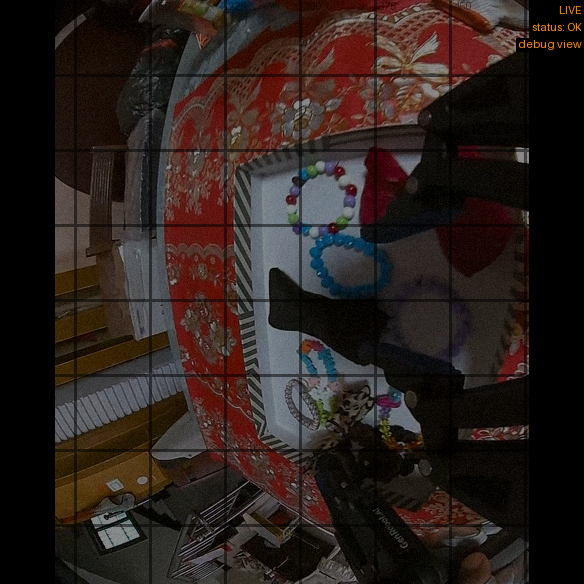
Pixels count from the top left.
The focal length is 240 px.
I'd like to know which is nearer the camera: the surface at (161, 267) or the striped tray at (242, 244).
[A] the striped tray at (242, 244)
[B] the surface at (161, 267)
A
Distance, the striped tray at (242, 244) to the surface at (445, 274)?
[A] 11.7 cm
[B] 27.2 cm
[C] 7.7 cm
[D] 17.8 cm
D
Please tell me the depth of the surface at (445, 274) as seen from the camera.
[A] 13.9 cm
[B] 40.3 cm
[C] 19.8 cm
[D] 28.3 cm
A
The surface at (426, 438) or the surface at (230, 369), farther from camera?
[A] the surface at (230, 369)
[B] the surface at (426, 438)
A
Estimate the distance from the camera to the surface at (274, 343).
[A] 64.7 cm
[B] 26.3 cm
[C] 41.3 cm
B
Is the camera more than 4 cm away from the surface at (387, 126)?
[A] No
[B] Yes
B
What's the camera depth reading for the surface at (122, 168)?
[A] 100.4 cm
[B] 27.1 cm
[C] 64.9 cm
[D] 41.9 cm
C
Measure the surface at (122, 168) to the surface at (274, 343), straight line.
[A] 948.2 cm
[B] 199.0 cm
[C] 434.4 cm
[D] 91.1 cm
D
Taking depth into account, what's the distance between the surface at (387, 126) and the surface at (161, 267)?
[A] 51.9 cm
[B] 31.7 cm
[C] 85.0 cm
A
